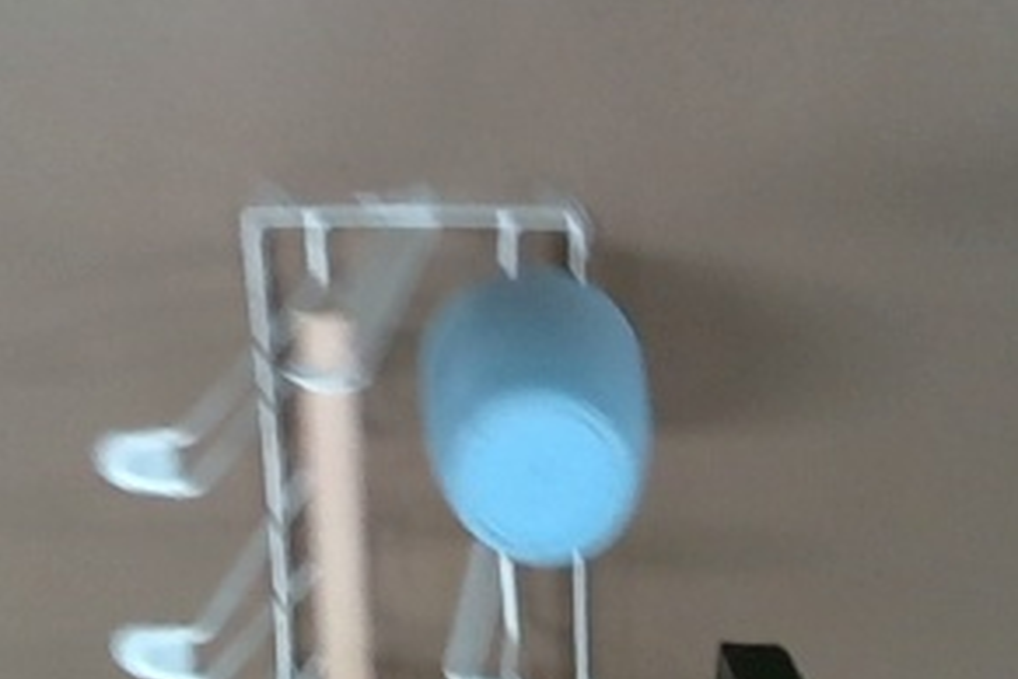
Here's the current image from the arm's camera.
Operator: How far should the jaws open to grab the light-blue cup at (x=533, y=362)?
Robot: 69 millimetres
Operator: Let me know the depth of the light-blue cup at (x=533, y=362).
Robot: 403 millimetres
